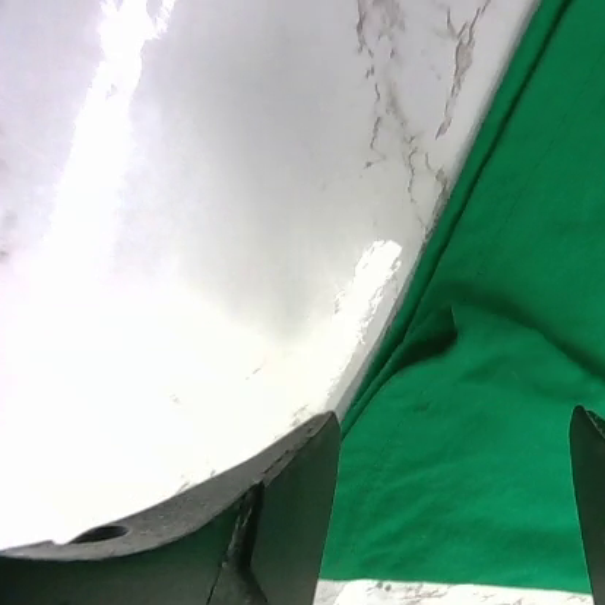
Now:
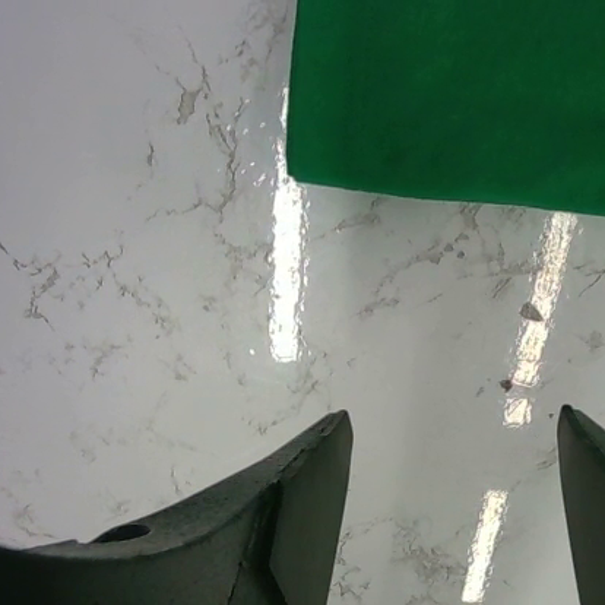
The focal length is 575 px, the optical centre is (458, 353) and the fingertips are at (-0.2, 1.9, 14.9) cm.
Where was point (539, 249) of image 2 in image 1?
[451, 584]
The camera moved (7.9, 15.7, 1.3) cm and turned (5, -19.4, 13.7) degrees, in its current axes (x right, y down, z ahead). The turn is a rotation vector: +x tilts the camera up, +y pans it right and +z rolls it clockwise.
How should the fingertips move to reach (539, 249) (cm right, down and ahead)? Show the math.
Same point in image 1: (451, 584)
Lens distortion: small
Corrected for the turn = (451, 584) rotated by (-5, 19.4, -13.7) degrees = (725, 634)
Parallax in y = 634 - 249 = 385 px
Pixels from centre = 634 - 353 = 281 px
Depth = (focal length * move down - pixels from centre * move ahead) / parallax = (575 * 15.7 - 281 * 1.3) / 385 = (9027.5 - 365.3) / 385 = 8662.2 / 385 = 22.5 cm
Right of the camera = (x - centre x) * depth / focal length = (539 - 458) * 22.5 / 575 = 3.2 cm
Down from the camera = (y - centre y) * depth / focal length = (249 - 353) * 22.5 / 575 = -4.1 cm
From the fingertips = (right, down, depth) - fingertips = (3.2, -4.1, 22.5) - (-0.2, 1.9, 14.9) = (3.4, -6.0, 7.6) cm
Between the fingers? no
